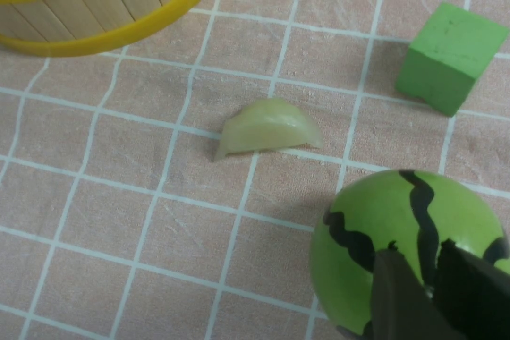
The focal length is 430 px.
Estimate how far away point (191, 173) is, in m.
0.241
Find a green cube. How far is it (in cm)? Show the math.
Position in the image: (450, 56)
Opposite edges: (417, 35), (480, 77)
Apparent span = √((480 - 417)² + (77 - 35)²) = 76 px
Actual span ≈ 3.5 cm
Distance from the camera = focal length · actual span / apparent span = 430 · 3.5 / 76 = 19.8 cm
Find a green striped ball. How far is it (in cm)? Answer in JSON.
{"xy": [386, 222], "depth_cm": 15.1}
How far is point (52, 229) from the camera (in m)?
0.243
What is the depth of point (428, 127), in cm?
23.0
